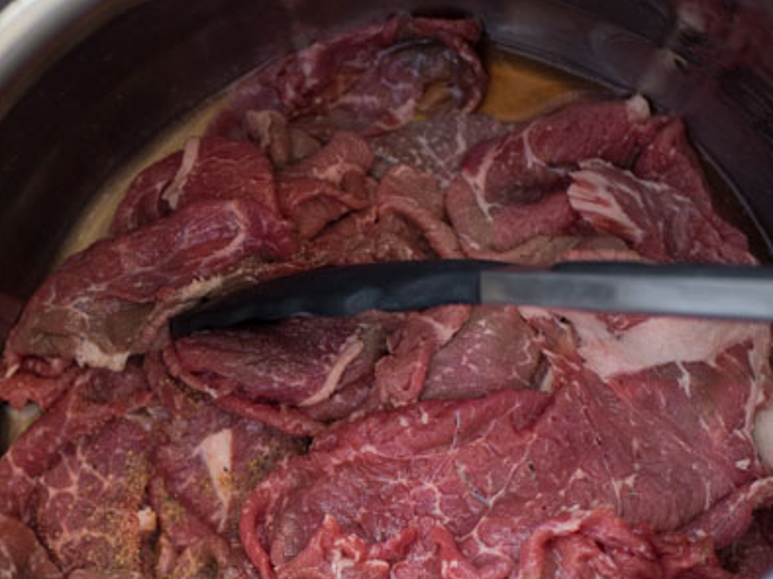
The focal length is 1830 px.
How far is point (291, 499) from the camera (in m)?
0.44
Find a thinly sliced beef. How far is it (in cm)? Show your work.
Position in the image: (505, 475)
Endpoints: (246, 546), (752, 405)
Size in pixels = sqrt((752 - 246)^2 + (546 - 405)^2) = 525 px
Real size ≈ 12.4 cm
Distance from the camera = focal length * real size / size in pixels = 1830 * 12.4 / 525 = 43.2 cm
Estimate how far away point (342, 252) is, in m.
0.44
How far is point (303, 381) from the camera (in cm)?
43.8
